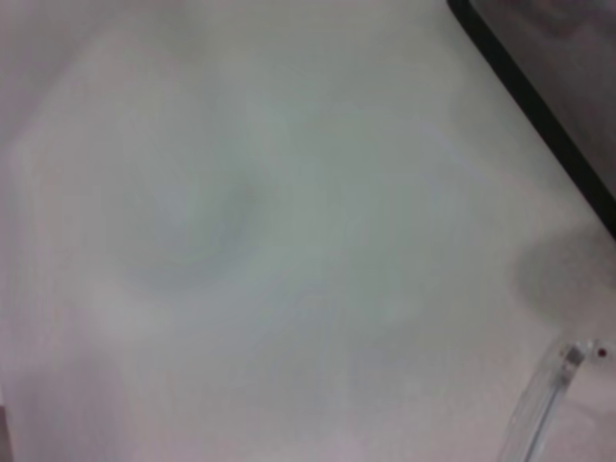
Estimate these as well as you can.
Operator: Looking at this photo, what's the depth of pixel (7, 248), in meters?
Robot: Somewhere near 0.247 meters.
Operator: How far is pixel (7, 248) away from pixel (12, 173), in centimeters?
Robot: Estimated: 3.4 centimeters.
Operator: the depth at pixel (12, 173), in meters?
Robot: Around 0.257 meters.
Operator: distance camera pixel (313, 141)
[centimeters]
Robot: Roughly 24.6 centimeters.
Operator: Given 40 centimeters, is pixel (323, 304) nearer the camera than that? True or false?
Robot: true
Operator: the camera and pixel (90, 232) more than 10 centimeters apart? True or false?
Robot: true
